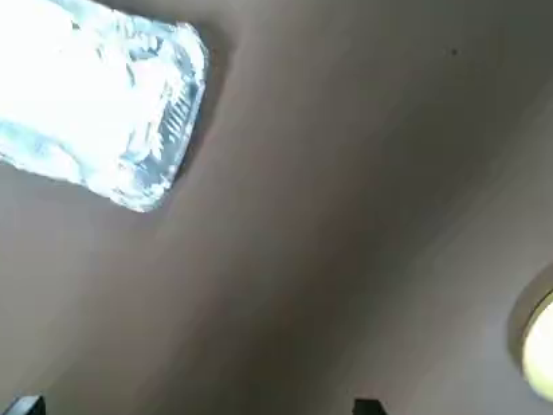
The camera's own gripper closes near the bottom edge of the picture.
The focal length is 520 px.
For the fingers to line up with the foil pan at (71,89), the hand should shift 13.2 centimeters left.
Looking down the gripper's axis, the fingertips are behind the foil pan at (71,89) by 30.3 centimeters.
